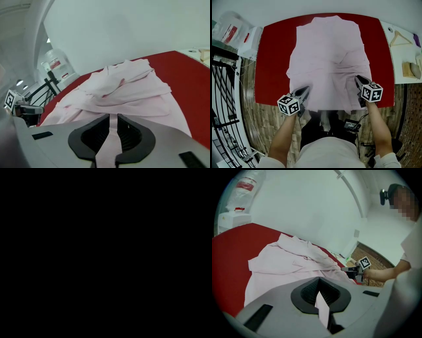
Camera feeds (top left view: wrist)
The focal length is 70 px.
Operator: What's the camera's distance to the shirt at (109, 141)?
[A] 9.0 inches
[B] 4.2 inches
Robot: [B]
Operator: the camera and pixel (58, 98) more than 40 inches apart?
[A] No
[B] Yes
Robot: [A]
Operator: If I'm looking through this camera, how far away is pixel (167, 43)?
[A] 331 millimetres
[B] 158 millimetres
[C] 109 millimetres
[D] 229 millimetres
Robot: [A]
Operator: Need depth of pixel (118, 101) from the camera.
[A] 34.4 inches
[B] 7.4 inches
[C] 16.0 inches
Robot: [B]
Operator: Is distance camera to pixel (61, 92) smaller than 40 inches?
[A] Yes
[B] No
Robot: [A]
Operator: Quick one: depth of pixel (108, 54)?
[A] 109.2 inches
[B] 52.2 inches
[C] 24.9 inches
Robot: [C]
